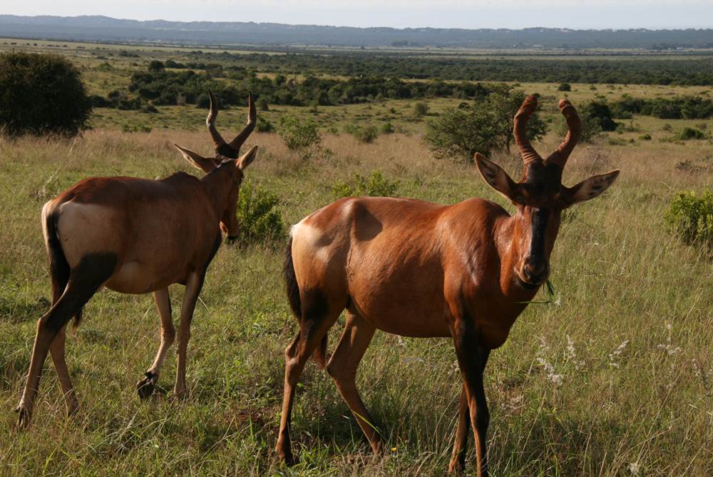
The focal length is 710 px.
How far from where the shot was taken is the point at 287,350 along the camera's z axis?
16.6ft

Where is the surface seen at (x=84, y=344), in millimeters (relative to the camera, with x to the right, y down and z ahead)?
(-2412, 939, 6340)

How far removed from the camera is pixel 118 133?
2469 centimetres

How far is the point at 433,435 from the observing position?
5.00 metres

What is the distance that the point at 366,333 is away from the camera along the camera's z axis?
5.27 metres

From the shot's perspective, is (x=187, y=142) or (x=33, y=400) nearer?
(x=33, y=400)

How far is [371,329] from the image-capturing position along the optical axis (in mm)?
5266

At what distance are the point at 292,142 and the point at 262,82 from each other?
45.5 m

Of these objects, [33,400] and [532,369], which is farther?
[532,369]

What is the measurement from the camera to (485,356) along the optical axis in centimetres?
439

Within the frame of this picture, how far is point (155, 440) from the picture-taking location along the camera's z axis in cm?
453

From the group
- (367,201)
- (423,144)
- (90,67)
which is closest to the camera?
(367,201)

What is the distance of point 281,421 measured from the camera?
4762 millimetres

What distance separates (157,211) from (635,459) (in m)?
3.81

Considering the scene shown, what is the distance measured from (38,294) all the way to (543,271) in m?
5.72

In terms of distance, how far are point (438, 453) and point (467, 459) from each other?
0.68ft

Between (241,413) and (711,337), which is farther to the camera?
(711,337)

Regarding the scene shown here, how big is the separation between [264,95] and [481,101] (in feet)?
109

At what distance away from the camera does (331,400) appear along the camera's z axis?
542 cm

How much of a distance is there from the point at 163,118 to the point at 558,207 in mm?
36356

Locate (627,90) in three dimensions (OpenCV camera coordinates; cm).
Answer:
(2830, -1543, 7456)

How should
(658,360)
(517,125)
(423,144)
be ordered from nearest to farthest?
(517,125)
(658,360)
(423,144)

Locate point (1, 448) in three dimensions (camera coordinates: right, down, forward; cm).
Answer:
(-212, 126, 427)
